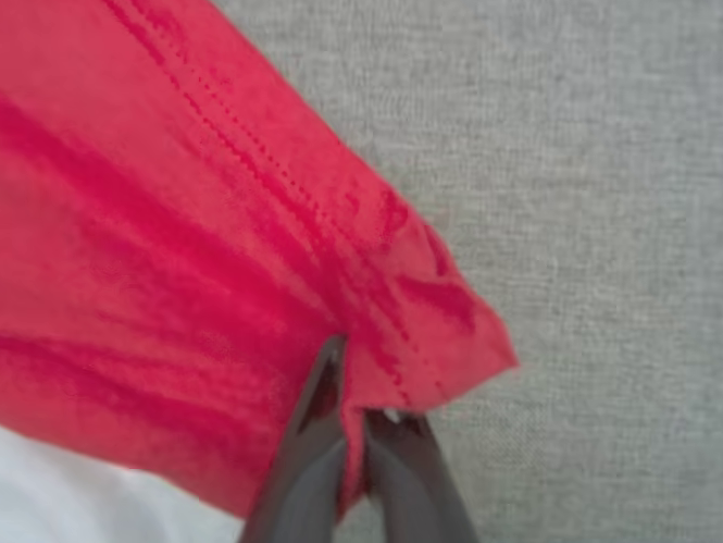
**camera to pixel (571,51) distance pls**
approx. 11.7 cm

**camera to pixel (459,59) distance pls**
approx. 11.6 cm

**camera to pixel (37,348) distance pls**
approx. 11.0 cm

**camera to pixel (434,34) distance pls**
approx. 11.6 cm

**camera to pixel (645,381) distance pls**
approx. 11.9 cm

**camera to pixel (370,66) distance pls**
approx. 11.5 cm

